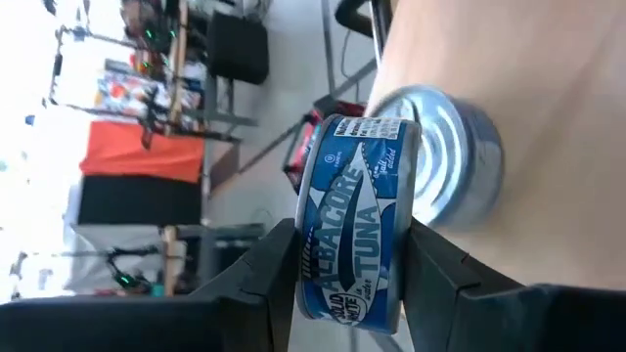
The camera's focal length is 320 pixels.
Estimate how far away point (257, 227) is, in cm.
218.0
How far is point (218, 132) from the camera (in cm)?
256.4
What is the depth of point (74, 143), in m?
2.44
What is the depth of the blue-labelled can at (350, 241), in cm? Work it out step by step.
Actual size ≈ 6.3 cm
Edges: (340, 323), (366, 117)
Size in the image = √((366 - 340)² + (323 - 117)²) = 208 px
Depth = focal length × actual size / size in the image = 320 × 6.3 / 208 = 9.7 cm
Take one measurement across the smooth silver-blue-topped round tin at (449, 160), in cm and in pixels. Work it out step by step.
Actual size ≈ 8.4 cm
Edges: (418, 85), (476, 223)
Size in the image = √((476 - 418)² + (223 - 85)²) = 150 px
